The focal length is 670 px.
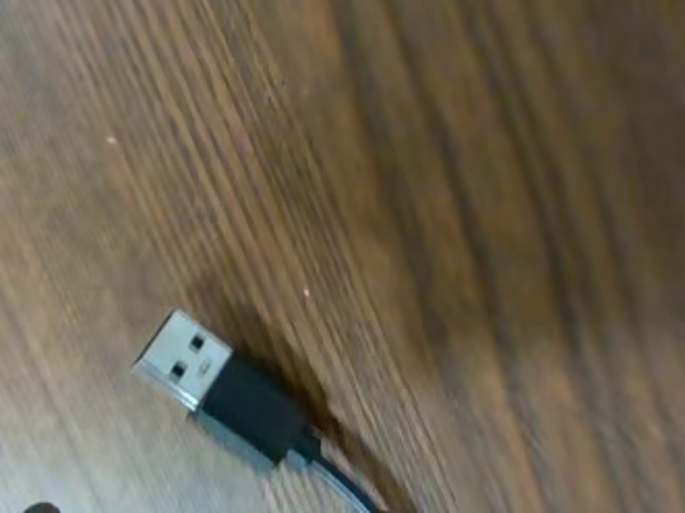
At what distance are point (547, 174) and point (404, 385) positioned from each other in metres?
0.042

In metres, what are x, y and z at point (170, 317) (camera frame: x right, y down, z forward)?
(-0.030, 0.011, 0.116)

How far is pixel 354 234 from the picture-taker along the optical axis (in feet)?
0.383

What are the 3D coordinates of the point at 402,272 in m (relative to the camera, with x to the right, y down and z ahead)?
(0.010, 0.003, 0.118)

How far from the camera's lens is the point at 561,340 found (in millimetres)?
121

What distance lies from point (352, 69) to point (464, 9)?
1.9 cm

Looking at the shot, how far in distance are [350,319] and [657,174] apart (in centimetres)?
5.3

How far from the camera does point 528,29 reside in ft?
0.373

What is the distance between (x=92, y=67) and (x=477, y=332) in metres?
0.080

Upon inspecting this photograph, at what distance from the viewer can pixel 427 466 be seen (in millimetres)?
123

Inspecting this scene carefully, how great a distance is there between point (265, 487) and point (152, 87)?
0.074 meters

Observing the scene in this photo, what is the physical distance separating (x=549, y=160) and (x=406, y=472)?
0.192 ft

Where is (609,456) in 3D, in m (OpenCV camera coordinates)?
(0.045, 0.035, 0.124)

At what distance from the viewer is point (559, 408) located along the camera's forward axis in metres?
0.122

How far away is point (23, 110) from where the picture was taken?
111 mm

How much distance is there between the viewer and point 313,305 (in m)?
0.118

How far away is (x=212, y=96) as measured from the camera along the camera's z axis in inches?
4.43

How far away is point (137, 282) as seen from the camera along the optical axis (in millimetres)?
116
